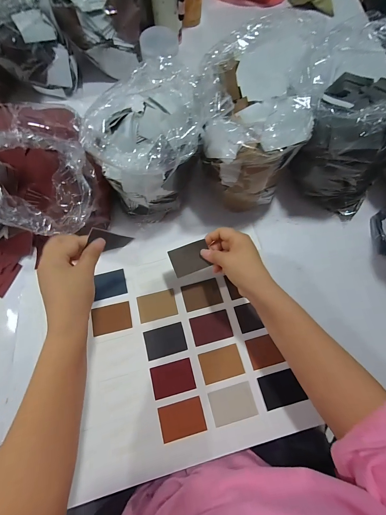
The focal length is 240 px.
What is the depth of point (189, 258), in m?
0.40
